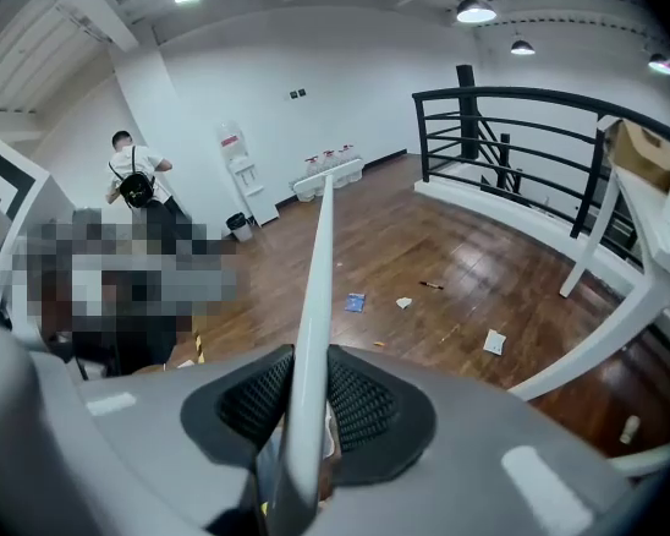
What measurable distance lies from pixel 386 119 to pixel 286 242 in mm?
2625

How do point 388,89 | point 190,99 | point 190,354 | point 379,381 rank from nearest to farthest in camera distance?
point 379,381, point 190,354, point 190,99, point 388,89

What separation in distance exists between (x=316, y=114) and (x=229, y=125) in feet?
3.680

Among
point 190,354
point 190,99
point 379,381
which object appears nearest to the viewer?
point 379,381

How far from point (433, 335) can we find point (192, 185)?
8.669ft

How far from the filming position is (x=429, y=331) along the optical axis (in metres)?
0.842

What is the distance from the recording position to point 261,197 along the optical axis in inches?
79.82

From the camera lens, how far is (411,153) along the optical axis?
2942 millimetres

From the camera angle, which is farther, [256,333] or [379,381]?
[256,333]

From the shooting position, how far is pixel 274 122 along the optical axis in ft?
5.866

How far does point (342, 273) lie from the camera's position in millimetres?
1262

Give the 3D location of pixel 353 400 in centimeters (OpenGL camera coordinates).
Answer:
(1.0, -6.4, -8.0)

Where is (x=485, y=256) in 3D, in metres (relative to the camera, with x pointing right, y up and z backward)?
(0.982, 0.060, -1.041)

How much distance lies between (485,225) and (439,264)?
2.010 ft

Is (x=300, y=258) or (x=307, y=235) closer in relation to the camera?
(x=300, y=258)

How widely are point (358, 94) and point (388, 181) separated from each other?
1.432m

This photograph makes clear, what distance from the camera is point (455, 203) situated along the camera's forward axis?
1.521 m

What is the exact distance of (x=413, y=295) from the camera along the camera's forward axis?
1006 mm

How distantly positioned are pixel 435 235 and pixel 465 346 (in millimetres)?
833

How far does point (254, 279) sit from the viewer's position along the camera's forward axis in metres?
1.453

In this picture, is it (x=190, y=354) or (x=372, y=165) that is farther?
(x=372, y=165)

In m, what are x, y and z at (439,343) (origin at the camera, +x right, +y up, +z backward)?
(0.488, -0.350, -0.788)

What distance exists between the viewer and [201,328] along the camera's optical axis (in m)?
1.174
